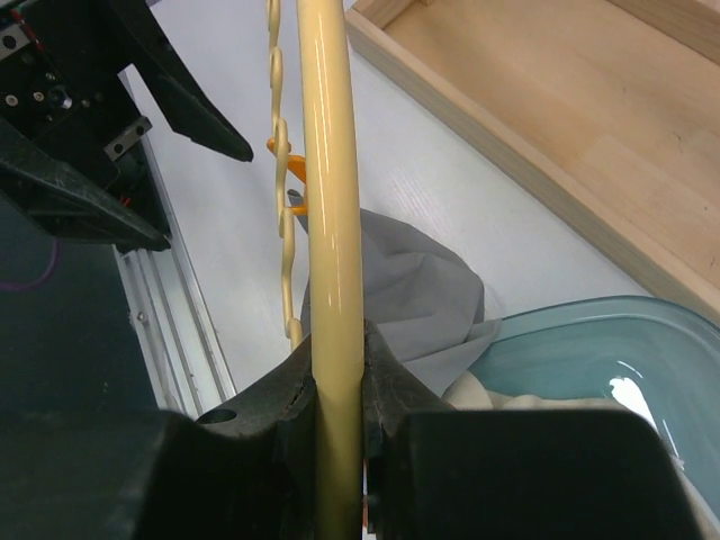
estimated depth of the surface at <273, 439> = 6.1 cm
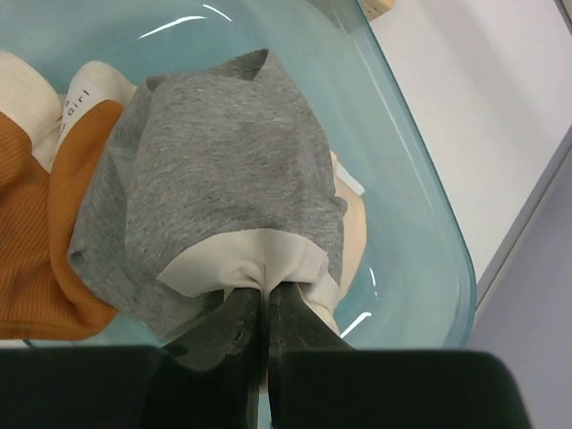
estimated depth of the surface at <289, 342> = 7.7 cm
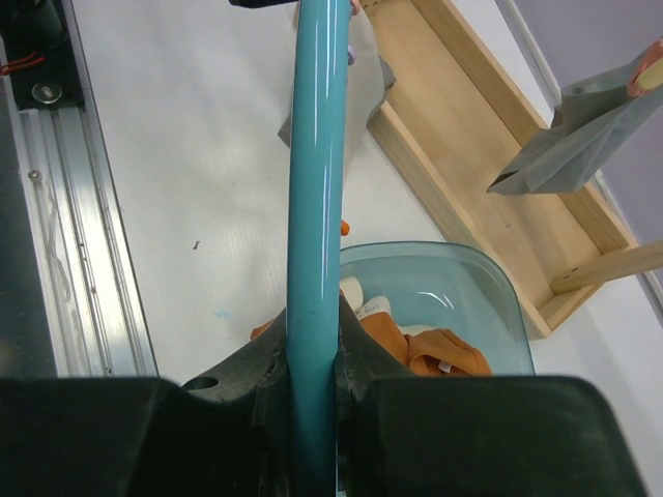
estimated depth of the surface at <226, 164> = 51.7 cm
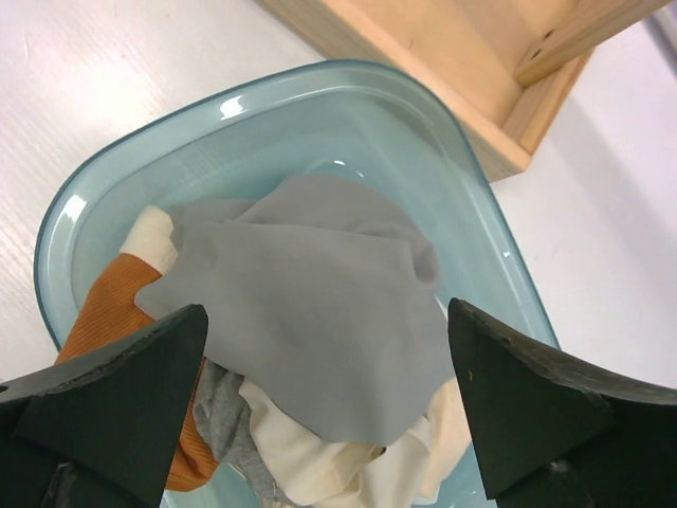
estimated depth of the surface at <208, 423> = 23.4 cm
